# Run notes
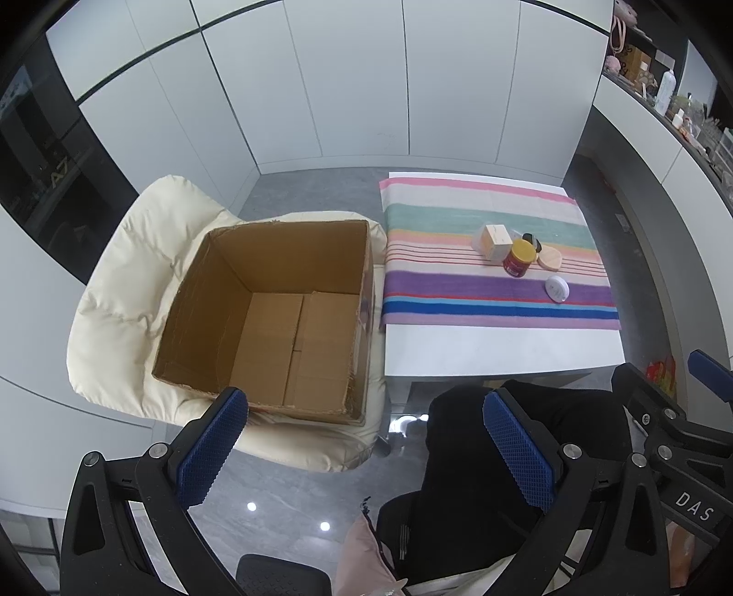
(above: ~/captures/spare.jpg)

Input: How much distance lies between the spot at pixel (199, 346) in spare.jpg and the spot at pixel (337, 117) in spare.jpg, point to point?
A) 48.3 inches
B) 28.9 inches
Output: A) 48.3 inches
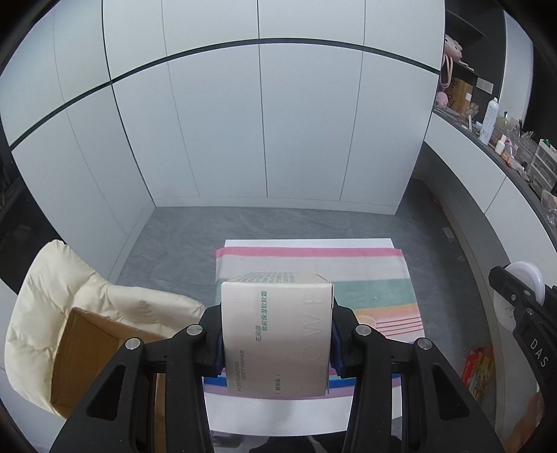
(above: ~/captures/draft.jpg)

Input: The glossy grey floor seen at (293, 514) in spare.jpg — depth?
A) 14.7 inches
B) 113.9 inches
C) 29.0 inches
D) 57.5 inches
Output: C) 29.0 inches
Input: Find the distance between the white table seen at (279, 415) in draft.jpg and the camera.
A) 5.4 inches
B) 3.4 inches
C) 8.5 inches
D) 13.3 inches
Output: D) 13.3 inches
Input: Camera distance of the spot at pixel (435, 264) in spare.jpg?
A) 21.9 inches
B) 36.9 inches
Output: A) 21.9 inches
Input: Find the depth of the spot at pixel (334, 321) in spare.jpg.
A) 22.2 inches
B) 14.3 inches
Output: A) 22.2 inches
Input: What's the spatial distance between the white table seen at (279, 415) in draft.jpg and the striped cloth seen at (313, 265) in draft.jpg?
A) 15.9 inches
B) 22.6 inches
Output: A) 15.9 inches
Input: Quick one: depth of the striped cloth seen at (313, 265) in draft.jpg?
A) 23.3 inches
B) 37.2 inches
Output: A) 23.3 inches
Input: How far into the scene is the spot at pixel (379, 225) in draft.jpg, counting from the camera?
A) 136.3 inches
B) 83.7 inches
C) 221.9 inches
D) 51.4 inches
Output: D) 51.4 inches
